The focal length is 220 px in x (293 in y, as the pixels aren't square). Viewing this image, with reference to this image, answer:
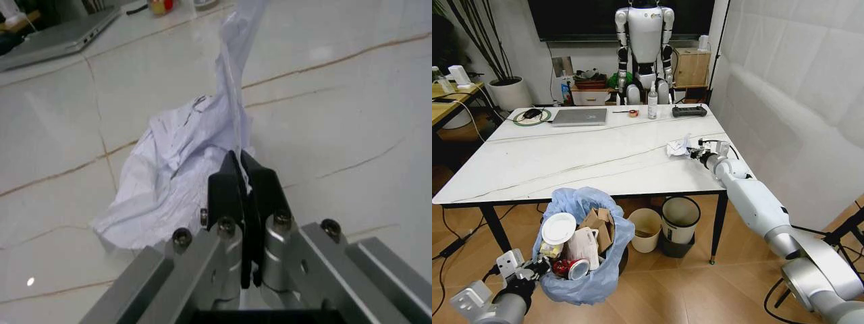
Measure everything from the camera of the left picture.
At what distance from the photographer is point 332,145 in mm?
162

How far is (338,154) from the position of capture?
158 millimetres

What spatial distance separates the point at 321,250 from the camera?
0.072 meters

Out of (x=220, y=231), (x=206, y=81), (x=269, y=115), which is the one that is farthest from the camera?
(x=206, y=81)

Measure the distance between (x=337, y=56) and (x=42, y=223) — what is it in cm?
31.4

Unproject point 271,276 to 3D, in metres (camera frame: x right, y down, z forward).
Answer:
(0.025, 0.037, 0.094)

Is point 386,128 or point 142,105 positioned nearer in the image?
point 386,128

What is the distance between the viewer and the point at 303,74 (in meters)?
0.222

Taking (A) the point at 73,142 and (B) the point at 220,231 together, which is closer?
(B) the point at 220,231

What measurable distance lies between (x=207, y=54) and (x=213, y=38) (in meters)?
0.040

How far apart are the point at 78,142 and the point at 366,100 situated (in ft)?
0.999

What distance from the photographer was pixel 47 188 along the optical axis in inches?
8.95

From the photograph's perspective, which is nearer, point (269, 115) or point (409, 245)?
point (409, 245)

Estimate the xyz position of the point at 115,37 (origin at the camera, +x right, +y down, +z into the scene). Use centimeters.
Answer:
(-22.1, -20.9, 48.4)

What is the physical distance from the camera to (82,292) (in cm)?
14.8

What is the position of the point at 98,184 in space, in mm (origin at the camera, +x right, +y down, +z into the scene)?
(-112, 16, 209)

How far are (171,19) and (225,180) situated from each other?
1.373 feet

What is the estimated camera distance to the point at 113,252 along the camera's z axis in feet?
0.520

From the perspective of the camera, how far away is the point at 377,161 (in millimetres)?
146

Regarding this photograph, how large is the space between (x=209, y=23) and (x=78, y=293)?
1.147ft

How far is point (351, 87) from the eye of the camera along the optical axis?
0.639 ft

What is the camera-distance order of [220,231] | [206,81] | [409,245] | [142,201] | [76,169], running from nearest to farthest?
[220,231], [409,245], [142,201], [76,169], [206,81]

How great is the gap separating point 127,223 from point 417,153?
0.195 metres
